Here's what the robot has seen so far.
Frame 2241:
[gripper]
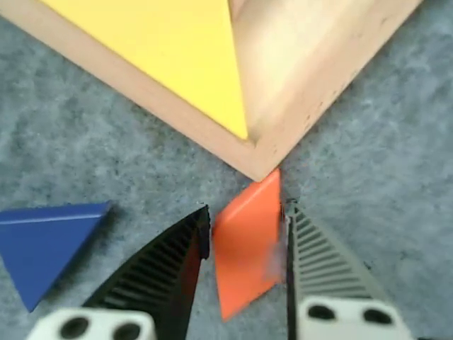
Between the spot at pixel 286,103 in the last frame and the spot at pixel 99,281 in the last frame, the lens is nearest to the spot at pixel 286,103 in the last frame.
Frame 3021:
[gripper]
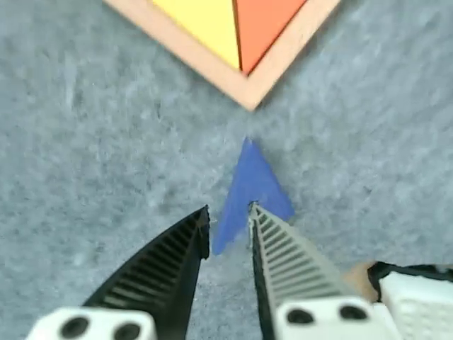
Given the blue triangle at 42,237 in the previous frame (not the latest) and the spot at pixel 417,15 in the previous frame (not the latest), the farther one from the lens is the blue triangle at 42,237 in the previous frame (not the latest).
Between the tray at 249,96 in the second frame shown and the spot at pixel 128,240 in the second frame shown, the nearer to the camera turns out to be the tray at 249,96 in the second frame shown.
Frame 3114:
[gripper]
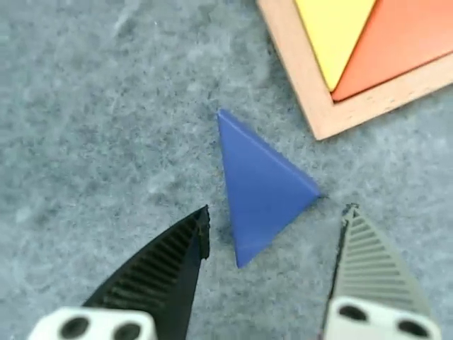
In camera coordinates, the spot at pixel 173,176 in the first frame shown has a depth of 11.8cm.
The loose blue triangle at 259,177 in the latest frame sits 11.5cm from the camera.
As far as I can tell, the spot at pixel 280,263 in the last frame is 14.1cm from the camera.
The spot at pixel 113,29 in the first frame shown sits 9.0cm from the camera.
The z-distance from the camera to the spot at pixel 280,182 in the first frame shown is 11.7cm.
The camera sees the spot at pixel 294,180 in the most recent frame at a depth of 11.5cm.
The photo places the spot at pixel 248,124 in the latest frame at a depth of 12.0cm.
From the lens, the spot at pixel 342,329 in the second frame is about 6.8cm away.
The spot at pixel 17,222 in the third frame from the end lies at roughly 11.7cm from the camera.
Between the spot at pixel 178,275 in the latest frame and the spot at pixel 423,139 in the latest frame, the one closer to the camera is the spot at pixel 178,275 in the latest frame.
